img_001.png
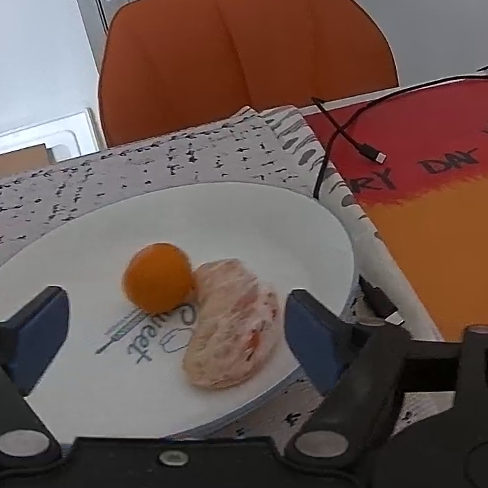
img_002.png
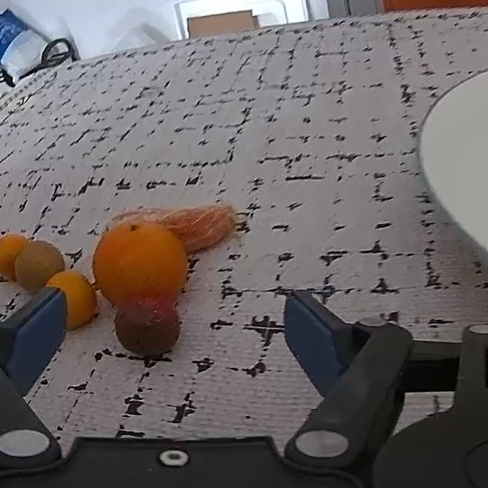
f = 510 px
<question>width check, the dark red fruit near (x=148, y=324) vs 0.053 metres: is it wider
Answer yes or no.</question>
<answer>No.</answer>
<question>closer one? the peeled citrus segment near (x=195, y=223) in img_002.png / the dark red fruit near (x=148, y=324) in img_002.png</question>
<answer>dark red fruit</answer>
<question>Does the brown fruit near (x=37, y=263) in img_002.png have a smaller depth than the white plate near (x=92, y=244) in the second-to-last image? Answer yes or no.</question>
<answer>Yes.</answer>
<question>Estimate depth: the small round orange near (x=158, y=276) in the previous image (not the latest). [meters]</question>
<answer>0.25</answer>
